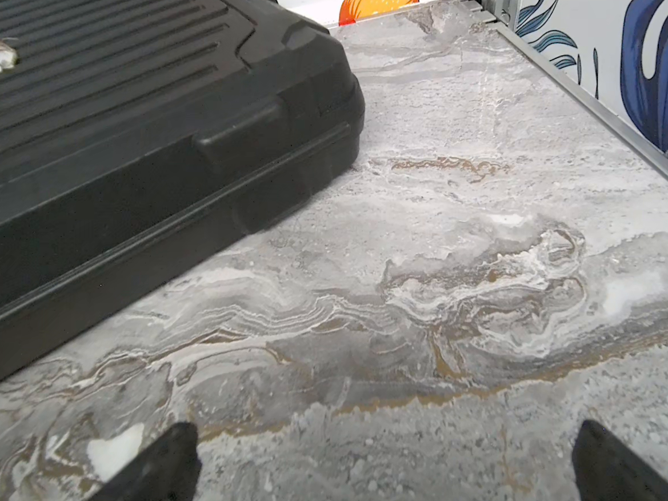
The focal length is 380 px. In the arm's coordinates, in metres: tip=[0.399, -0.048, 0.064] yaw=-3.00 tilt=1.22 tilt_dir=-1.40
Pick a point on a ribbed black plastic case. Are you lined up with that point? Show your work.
Ribbed black plastic case: pixel (48, 187)
Where the gripper would land if lowered vertically: (398, 493)
Error right in the image: about -0.123 m
Error up in the image: about 0.074 m
Image right, in the arm's axes = (cos(yaw), sin(yaw)) = (cos(-3.00), sin(-3.00)) = (-0.990, -0.141)
Image up, in the arm's axes = (-sin(yaw), cos(yaw)) = (0.141, -0.990)
Move = error right * image right + error up * image up = -0.123 * (-0.990, -0.141) + 0.074 * (0.141, -0.990) = (0.132, -0.056) m
Target = tip + move = (0.399, -0.048) + (0.132, -0.056) = (0.531, -0.104) m
Length of the move = sqrt(0.132^2 + (-0.056)^2) = 0.143 m
Lined up (within 0.02 m)? 0.143 >= 0.02, so no
